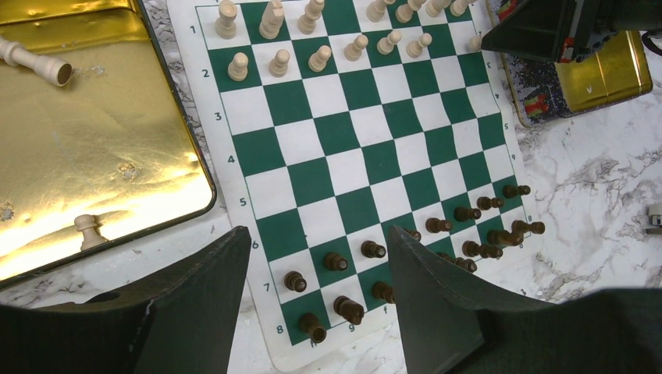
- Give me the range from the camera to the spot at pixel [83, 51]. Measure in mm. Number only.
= 246
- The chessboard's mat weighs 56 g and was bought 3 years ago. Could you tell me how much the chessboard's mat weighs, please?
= 56 g
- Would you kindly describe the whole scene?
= A green and white chessboard is laid out with light pieces along one side and dark pieces along the other. A shiny gold tray holding a couple of light pieces sits to the left, and another gold container is at the upper right. Black gripper fingers reach in from the bottom edge, and another dark gripper is at the upper right.
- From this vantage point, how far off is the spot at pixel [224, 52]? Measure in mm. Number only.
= 285
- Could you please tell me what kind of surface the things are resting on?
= A white and grey marble-patterned surface
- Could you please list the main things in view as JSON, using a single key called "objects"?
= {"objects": ["green and white chessboard", "light chess pieces", "dark chess pieces", "gold metal trays", "black gripper fingers", "marble-patterned surface"]}
